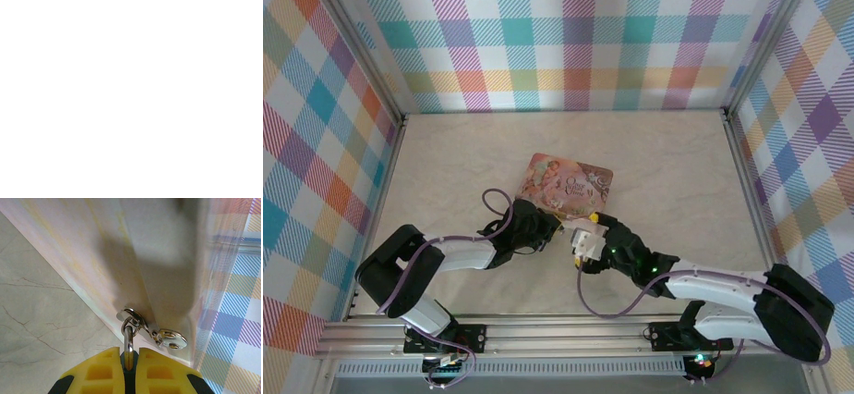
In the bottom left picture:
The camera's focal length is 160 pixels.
Q1. The thin silvery shackle at pixel (129,342) is how far from the camera (centimetres)? Number only.
A1. 8.2

Q2. Ranking the spot at pixel (256,295) and the spot at pixel (47,264) by distance from the camera, which comes out farther?
A2. spot at pixel (256,295)

Q3. In this picture, how far from the camera is the spot at pixel (131,336) (centimetres)? Number only.
A3. 8.5

Q4. Find the depth of the spot at pixel (6,309). (Unit: centimetres) Number only.
A4. 8.2

Q5. Calculate the distance from the thin silvery shackle at pixel (129,342) to the spot at pixel (131,336). (Unit: centimetres) Number only.
A5. 0.4

